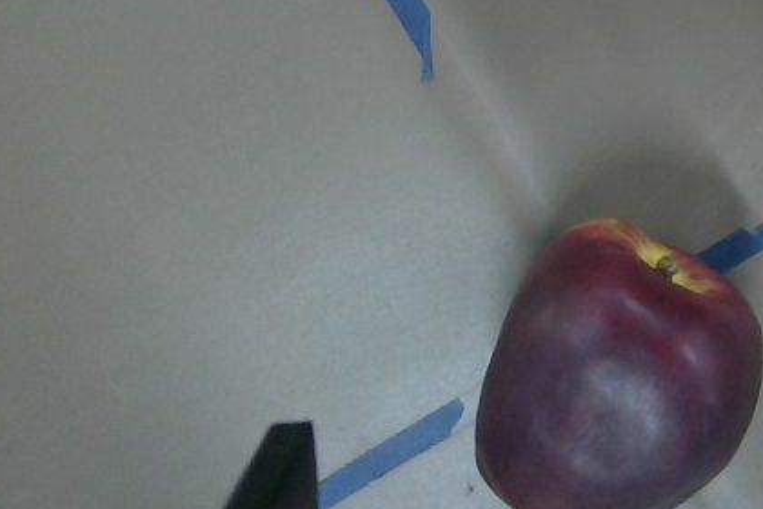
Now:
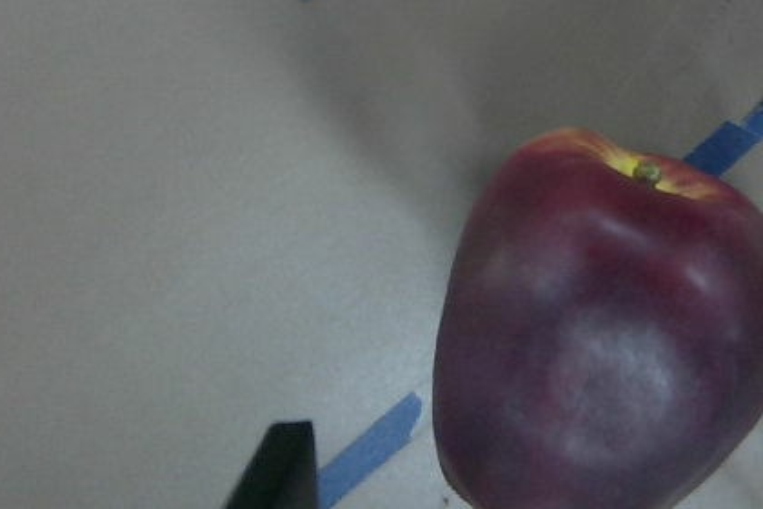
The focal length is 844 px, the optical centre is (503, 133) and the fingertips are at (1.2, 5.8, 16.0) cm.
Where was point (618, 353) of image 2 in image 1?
[623, 399]
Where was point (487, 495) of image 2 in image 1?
[511, 487]
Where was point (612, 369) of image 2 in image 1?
[617, 410]
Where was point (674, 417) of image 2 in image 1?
[657, 453]
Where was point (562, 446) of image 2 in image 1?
[571, 460]
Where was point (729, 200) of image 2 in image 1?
[726, 297]
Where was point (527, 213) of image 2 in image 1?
[571, 285]
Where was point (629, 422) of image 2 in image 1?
[623, 451]
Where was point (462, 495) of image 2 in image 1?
[490, 484]
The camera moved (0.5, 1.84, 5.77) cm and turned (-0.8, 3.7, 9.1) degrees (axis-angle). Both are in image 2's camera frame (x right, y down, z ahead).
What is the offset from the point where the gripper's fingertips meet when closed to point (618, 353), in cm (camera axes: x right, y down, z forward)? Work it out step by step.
Match in image 1: (623, 399)
Lens distortion: small
With the camera's turn undone = (623, 399) rotated by (0.8, -3.7, -9.1) degrees = (607, 366)
Parallax in y = 366 − 353 = 13 px
Pixels from centre = 366 − 133 = 233 px
Depth = (focal length × move down − pixels from centre × move ahead) ÷ parallax = (844 × 1.84 − 233 × 5.77) ÷ 13 = (1552.96 − 1344.41) ÷ 13 = 208.55 ÷ 13 = 16.0 cm
Right of the camera = (x − centre x) × depth ÷ focal length = (618 − 503) × 16.0 ÷ 844 = 2.2 cm
Down from the camera = (y − centre y) × depth ÷ focal length = (353 − 133) × 16.0 ÷ 844 = 4.2 cm
From the fingertips = (right, down, depth) − fingertips = (2.2, 4.2, 16.0) − (1.2, 5.8, 16.0) = (1.0, -1.6, 0.0) cm
Between the fingers? maybe
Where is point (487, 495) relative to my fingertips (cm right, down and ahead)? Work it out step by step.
Match in image 1: (511, 487)
Lens distortion: small
With the camera's turn undone = (511, 487) rotated by (0.8, -3.7, -9.1) degrees = (511, 472)
Parallax in x = 511 − 487 = 24 px
Pixels from centre = 511 − 503 = 8 px
Depth = (focal length × move right − pixels from centre × move ahead) ÷ parallax = (844 × 0.5 − 8 × 5.77) ÷ 24 = (422 − 46.16) ÷ 24 = 375.84 ÷ 24 = 15.7 cm
Right of the camera = (x − centre x) × depth ÷ focal length = (487 − 503) × 15.7 ÷ 844 = -0.3 cm
Down from the camera = (y − centre y) × depth ÷ focal length = (495 − 133) × 15.7 ÷ 844 = 6.7 cm
From the fingertips = (right, down, depth) − fingertips = (-0.3, 6.7, 15.7) − (1.2, 5.8, 16.0) = (-1.5, 0.9, -0.3) cm
Between the fingers? yes
